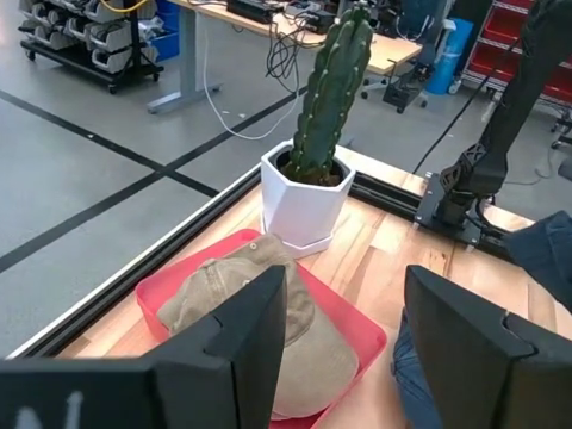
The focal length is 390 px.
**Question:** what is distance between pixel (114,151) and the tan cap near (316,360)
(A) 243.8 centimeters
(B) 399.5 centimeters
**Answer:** A

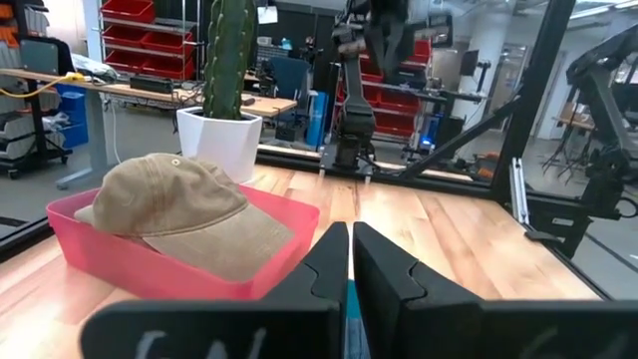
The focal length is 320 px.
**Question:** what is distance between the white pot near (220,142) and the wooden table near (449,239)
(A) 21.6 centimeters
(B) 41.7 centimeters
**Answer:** B

